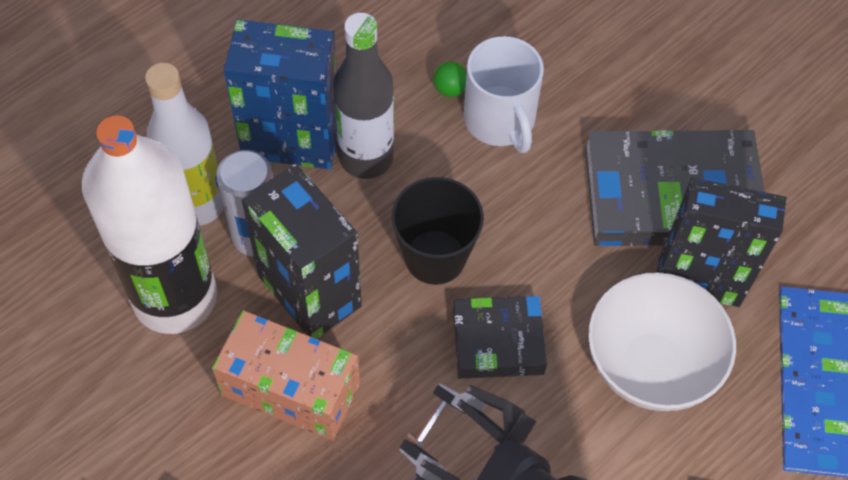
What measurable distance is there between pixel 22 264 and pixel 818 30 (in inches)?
36.79

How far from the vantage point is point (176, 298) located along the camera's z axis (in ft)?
4.033

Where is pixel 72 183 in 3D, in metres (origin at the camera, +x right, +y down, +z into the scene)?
(-0.379, -0.061, 1.375)

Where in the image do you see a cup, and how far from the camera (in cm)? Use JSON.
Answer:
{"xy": [437, 227], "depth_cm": 134.6}

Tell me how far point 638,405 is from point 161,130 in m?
0.526

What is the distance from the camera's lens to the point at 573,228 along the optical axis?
1361 mm

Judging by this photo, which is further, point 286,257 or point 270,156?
point 270,156

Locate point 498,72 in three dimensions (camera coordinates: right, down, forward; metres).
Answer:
(0.083, -0.186, 1.417)

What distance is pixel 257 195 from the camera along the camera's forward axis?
118.4 centimetres

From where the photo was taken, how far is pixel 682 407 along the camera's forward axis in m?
1.211

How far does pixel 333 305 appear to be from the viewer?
1.259 metres

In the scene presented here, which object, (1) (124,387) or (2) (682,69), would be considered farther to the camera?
(2) (682,69)

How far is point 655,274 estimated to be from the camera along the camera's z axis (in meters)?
1.275

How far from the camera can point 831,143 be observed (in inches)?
55.78

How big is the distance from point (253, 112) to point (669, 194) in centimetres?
44.4

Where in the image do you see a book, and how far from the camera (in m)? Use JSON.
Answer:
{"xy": [659, 177], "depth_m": 1.356}

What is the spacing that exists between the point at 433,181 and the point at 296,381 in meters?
0.248

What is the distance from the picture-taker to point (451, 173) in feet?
4.560

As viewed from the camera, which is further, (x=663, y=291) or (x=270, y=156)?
(x=270, y=156)
